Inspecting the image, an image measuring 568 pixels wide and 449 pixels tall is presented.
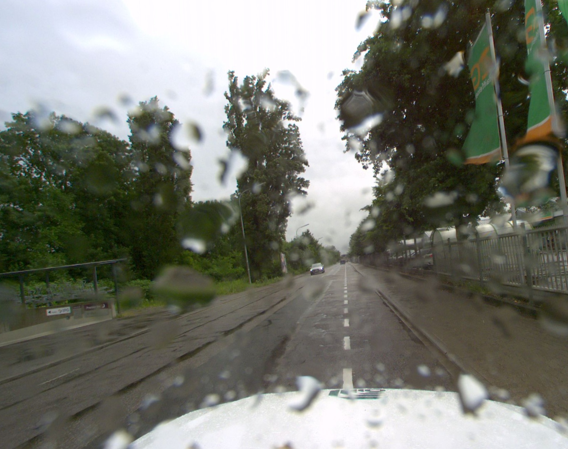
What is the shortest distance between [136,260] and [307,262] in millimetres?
29991

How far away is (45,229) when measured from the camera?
40.7m

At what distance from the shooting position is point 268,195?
4694cm

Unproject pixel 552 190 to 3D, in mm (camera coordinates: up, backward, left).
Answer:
(1304, -11098, -9726)

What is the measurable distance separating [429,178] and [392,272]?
47.3 ft

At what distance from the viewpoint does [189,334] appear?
30.4 ft

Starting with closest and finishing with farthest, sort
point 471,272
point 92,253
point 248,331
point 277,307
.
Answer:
point 248,331 < point 471,272 < point 277,307 < point 92,253

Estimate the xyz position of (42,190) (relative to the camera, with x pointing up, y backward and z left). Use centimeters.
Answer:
(317, -4210, 2417)

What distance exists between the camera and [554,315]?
4.88 metres

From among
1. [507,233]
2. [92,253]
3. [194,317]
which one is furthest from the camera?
[92,253]

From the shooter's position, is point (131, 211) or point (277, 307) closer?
point (277, 307)

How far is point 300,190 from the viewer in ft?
168

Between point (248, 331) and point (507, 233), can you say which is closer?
point (507, 233)

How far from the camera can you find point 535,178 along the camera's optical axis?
12.5 meters

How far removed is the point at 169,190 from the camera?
5303 cm

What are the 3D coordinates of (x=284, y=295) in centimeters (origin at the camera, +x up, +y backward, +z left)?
(-358, -1762, -12)

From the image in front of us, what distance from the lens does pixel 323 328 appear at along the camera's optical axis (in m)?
7.53

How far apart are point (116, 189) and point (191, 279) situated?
23.3 metres

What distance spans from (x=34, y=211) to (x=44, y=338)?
89.8 feet

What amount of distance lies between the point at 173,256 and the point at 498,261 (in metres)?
49.3

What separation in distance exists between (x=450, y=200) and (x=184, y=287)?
55.6 m

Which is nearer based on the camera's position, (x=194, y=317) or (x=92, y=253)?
(x=194, y=317)

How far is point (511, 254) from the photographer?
723 cm
